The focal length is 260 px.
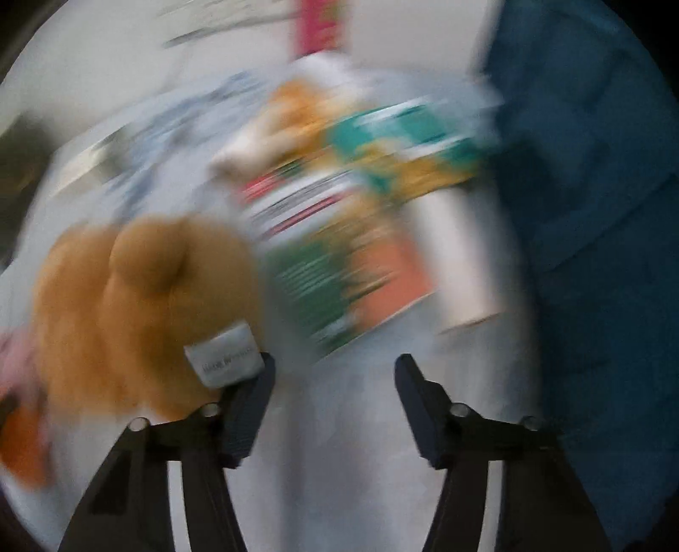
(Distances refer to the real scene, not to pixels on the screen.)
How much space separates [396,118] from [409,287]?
5.42 inches

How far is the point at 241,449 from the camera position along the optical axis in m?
0.068

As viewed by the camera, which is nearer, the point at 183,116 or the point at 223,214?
the point at 223,214

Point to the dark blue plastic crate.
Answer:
(594, 212)

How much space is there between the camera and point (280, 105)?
0.543 feet

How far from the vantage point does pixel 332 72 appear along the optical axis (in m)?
0.226

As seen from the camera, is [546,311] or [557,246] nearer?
[557,246]

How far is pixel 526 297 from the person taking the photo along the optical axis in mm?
186

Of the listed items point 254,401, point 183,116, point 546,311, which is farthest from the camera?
point 183,116

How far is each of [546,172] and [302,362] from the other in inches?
7.92

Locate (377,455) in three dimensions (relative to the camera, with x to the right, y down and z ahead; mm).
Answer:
(29, 113, 151)

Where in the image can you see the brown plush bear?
(140, 306)

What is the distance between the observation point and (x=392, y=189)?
174 mm

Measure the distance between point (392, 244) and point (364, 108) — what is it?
0.468 ft

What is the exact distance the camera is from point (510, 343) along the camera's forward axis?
6.86 inches

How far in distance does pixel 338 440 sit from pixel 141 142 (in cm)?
41.7

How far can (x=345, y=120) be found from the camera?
181 millimetres

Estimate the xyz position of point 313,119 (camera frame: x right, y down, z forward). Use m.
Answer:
(-0.017, -0.134, 0.177)

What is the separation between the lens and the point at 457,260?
158 millimetres
